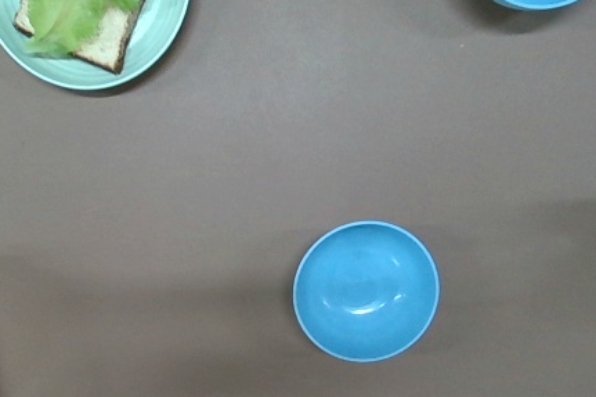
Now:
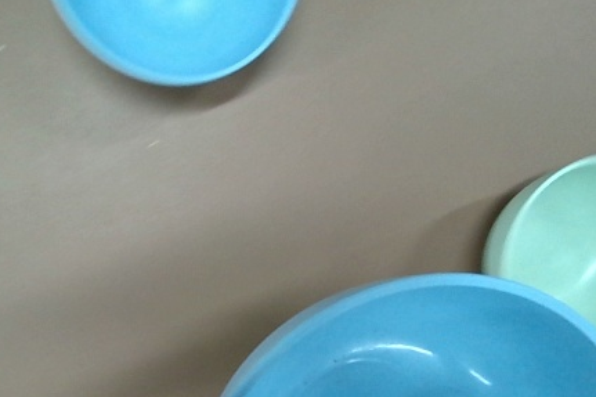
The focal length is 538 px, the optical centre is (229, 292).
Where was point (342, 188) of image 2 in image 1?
[576, 120]
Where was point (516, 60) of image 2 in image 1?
out of view
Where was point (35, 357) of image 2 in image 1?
[327, 159]
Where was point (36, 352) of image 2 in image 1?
[329, 156]
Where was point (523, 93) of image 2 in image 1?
out of view
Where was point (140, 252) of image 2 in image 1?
[423, 115]
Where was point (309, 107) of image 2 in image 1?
[579, 54]
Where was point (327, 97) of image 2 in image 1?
[595, 51]
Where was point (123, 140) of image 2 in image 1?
[445, 35]
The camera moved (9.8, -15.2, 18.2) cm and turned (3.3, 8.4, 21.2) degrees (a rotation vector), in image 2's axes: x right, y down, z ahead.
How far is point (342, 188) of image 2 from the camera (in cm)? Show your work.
Match in image 1: (576, 120)
Lens distortion: small
Without the rotation = (576, 120) rotated by (-3.3, -8.4, -21.2) degrees = (399, 74)
Shift in y = 74 - 188 = -114 px
Pixels from centre = 74 - 292 = -218 px
Depth = (focal length * move down - pixels from centre * move ahead) / shift = (538 * (-15.2) - (-218) * 18.2) / (-114) = (-8177.6 - (-3967.6)) / (-114) = -4210 / (-114) = 36.9 cm
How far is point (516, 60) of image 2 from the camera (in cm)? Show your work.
Match in image 1: out of view, so can't triangulate
Estimated depth ~ 36.2 cm
